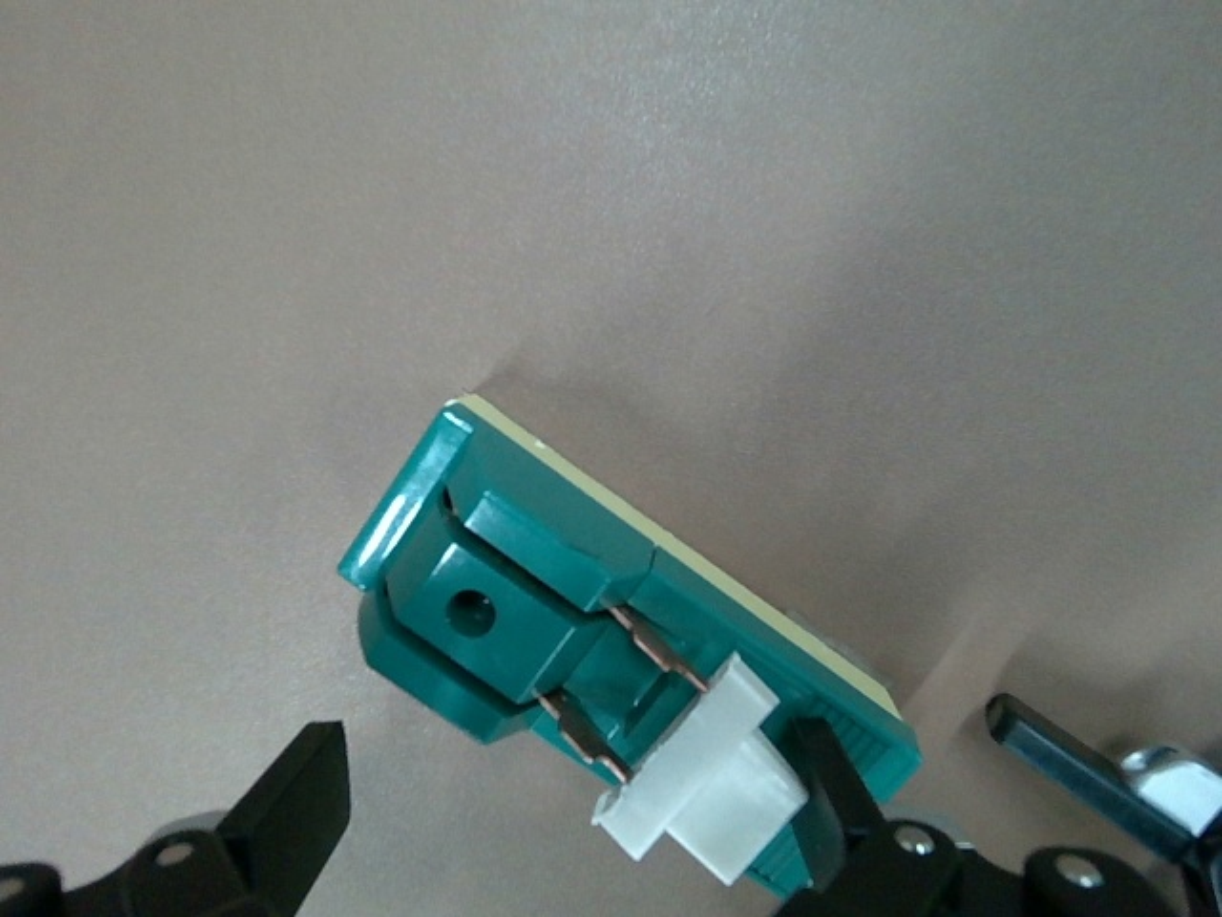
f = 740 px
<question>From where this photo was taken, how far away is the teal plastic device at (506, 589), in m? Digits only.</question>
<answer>0.124</answer>
